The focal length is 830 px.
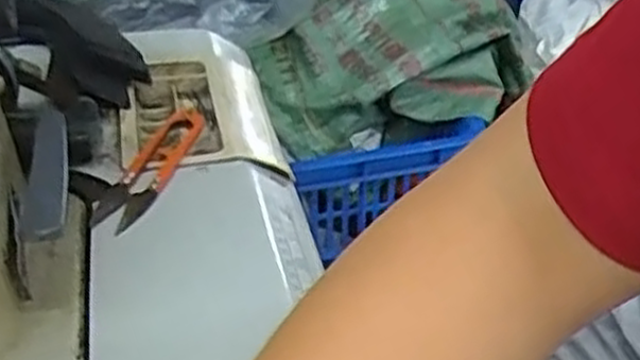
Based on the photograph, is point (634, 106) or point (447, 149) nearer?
point (634, 106)

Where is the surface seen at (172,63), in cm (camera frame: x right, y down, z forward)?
(-10.6, -8.4, 60.3)

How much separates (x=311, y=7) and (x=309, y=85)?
0.262 feet

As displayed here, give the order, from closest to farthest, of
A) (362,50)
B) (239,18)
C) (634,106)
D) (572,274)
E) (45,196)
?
(634,106), (572,274), (45,196), (239,18), (362,50)

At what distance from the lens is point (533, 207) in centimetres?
29.6

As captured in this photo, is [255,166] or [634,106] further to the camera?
[255,166]

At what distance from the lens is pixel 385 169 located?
786mm

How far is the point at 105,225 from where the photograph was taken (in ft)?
1.464

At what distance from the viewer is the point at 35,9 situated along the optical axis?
1.919ft

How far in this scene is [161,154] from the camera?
0.495 meters

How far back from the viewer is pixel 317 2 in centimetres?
82.5

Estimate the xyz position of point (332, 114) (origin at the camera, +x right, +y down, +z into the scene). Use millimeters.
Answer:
(12, -63, 793)

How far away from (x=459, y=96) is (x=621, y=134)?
57.8cm

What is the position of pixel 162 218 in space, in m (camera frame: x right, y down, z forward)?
(-0.086, 0.021, 0.459)

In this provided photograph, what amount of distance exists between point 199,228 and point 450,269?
0.676ft

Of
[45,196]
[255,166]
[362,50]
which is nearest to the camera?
[45,196]

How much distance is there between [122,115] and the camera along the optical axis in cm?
54.3

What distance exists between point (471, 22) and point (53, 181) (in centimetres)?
50.1

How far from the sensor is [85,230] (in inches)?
17.40

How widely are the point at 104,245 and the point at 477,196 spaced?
0.219m

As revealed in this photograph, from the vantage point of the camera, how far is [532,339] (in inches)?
11.87

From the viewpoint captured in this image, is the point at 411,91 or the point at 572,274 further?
the point at 411,91

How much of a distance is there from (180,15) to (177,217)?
0.341 m
